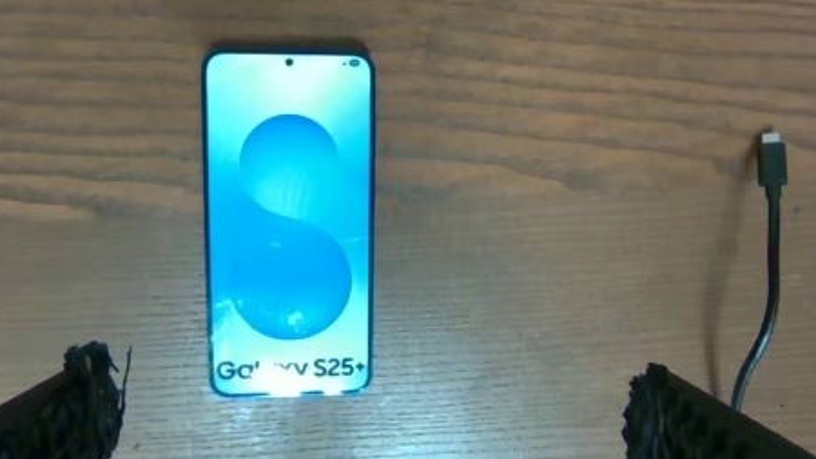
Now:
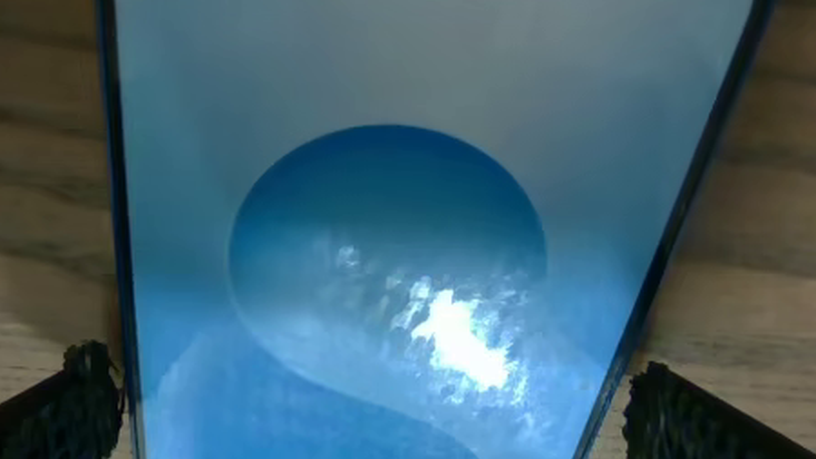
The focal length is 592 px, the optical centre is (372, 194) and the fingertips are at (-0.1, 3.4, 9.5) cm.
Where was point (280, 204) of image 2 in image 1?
[255, 143]
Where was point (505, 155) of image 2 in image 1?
[317, 119]
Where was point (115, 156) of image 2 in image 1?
[204, 138]
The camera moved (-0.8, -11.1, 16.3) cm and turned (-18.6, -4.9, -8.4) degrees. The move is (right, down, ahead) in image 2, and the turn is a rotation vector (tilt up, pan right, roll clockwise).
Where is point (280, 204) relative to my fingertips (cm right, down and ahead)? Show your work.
Same point in image 1: (255, 143)
Lens distortion: small
Corrected for the turn = (255, 143) rotated by (18.6, 4.9, 8.4) degrees = (323, -76)
Disparity in y = -76 - 204 = -280 px
Pixels from centre = -76 - 194 = -270 px
Depth = (focal length * move down - pixels from centre * move ahead) / disparity = (592 * (-11.1) - (-270) * 16.3) / (-280) = (-6571.2 - (-4401)) / (-280) = -2170.2 / (-280) = 7.8 cm
Right of the camera = (x - centre x) * depth / focal length = (280 - 372) * 7.8 / 592 = -1.2 cm
Down from the camera = (y - centre y) * depth / focal length = (204 - 194) * 7.8 / 592 = 0.1 cm
From the fingertips = (right, down, depth) - fingertips = (-1.2, 0.1, 7.8) - (-0.1, 3.4, 9.5) = (-1.1, -3.3, -1.7) cm
Would closing now pinch that exact spot? no
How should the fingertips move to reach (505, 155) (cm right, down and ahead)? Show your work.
Same point in image 1: (317, 119)
Lens distortion: small
Corrected for the turn = (317, 119) rotated by (18.6, 4.9, 8.4) degrees = (393, -96)
Disparity in y = -96 - 155 = -251 px
Pixels from centre = -96 - 194 = -290 px
Depth = (focal length * move down - pixels from centre * move ahead) / disparity = (592 * (-11.1) - (-290) * 16.3) / (-251) = (-6571.2 - (-4727)) / (-251) = -1844.2 / (-251) = 7.3 cm
Right of the camera = (x - centre x) * depth / focal length = (505 - 372) * 7.3 / 592 = 1.6 cm
Down from the camera = (y - centre y) * depth / focal length = (155 - 194) * 7.3 / 592 = -0.5 cm
From the fingertips = (right, down, depth) - fingertips = (1.6, -0.5, 7.3) - (-0.1, 3.4, 9.5) = (1.7, -3.9, -2.2) cm
Would closing now pinch that exact spot? no
